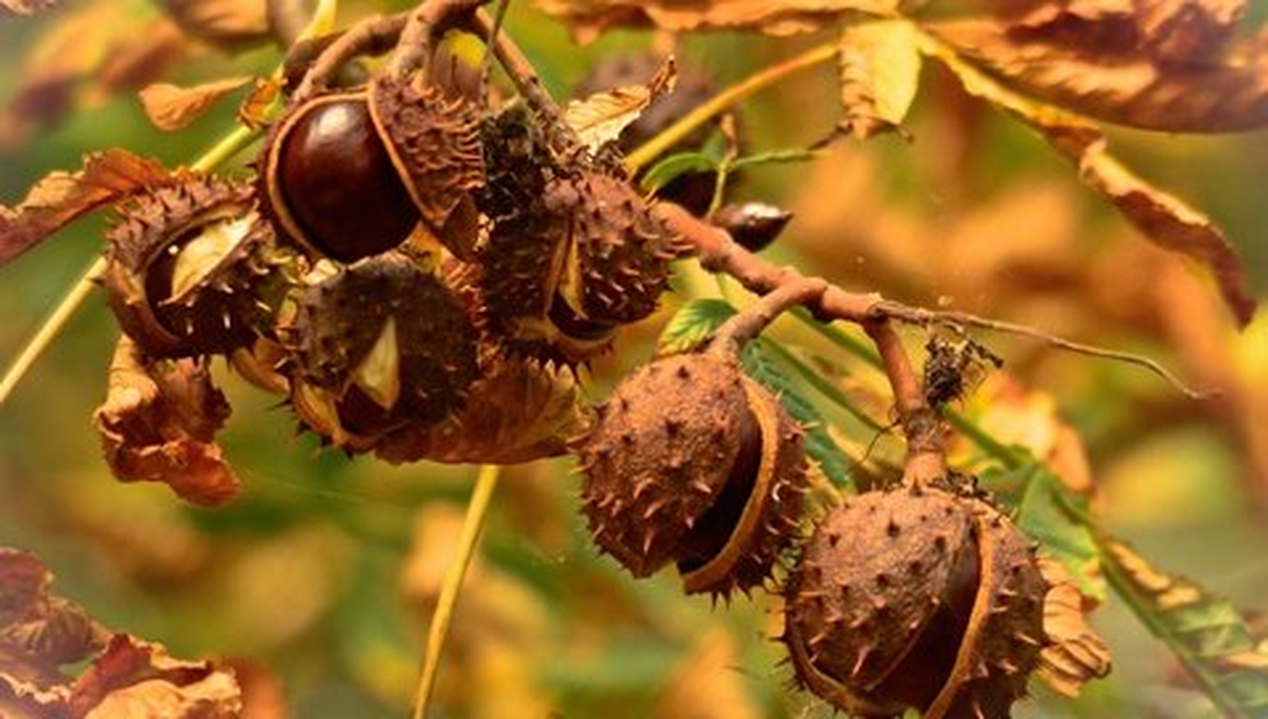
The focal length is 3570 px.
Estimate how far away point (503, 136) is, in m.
0.69
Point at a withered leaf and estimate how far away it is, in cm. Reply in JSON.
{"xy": [1118, 183], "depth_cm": 88.5}
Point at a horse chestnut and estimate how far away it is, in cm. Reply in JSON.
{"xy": [696, 474], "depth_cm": 68.8}
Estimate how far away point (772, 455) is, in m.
0.69
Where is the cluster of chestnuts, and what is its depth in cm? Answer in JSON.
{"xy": [389, 257], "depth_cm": 70.3}
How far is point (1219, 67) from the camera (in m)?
0.93
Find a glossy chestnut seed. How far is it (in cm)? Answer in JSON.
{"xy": [336, 181], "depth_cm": 67.9}
